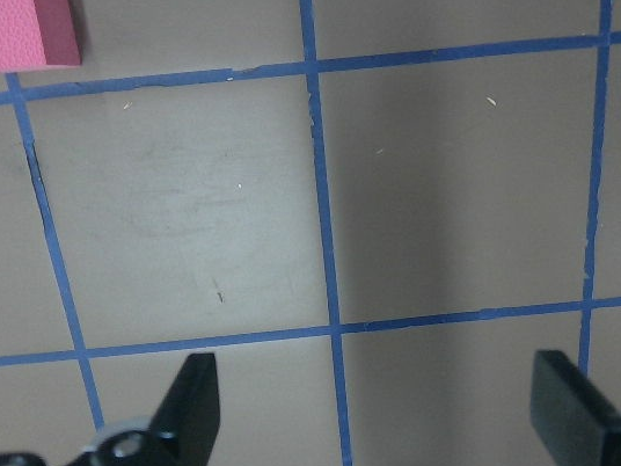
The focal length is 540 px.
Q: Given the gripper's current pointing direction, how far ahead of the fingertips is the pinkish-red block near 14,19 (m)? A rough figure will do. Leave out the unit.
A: 0.23
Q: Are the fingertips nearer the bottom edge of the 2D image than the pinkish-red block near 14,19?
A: yes
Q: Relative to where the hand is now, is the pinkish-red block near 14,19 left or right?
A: left
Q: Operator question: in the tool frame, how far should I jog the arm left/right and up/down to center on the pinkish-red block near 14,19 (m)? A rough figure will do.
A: 0.23 left, 0.13 up
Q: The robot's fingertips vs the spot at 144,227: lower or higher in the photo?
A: lower
